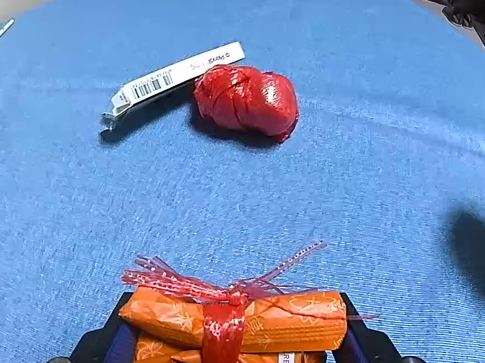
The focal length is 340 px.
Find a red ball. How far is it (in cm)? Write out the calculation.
Pixel: (239, 96)
Edges: (195, 86), (298, 112)
Size in pixels = sqrt((298 - 195)**2 + (112 - 86)**2) = 106 px
True size ~ 7.5 cm
Depth = focal length * true size / size in pixels = 340 * 7.5 / 106 = 24.1 cm
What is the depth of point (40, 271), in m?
0.196
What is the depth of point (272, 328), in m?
0.092
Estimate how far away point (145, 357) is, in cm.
9.5
